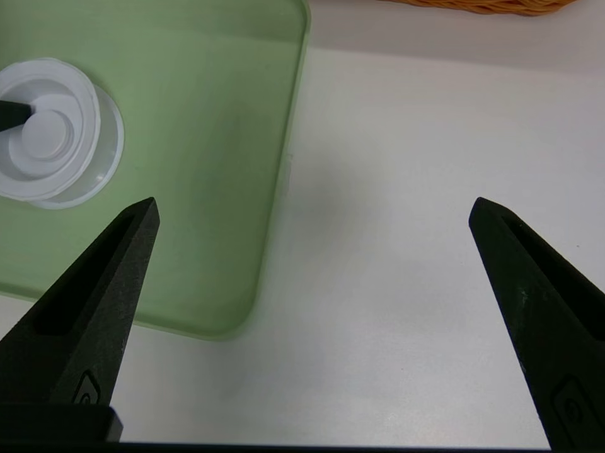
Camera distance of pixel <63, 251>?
That's 30.1 cm.

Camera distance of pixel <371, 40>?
That's 31.2 cm.

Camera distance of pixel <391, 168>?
That's 29.8 cm.

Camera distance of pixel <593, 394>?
That's 6.8 cm.

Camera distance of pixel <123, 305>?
That's 8.7 cm.

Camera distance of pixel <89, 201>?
That's 30.6 cm.

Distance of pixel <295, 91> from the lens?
Pixel <295, 91> sits about 30.8 cm away.

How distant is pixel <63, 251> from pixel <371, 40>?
I'd say 28.4 cm.

